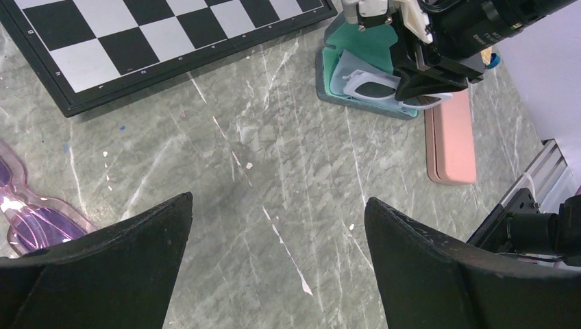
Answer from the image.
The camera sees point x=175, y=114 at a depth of 28.0cm.
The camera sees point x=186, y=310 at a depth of 25.5cm.
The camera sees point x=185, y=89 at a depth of 28.9cm.
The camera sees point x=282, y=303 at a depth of 29.6cm.
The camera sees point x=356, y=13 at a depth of 21.4cm.
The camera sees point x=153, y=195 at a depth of 26.0cm.
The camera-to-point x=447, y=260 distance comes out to 7.3cm.
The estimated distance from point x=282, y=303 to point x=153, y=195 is 16.4cm.
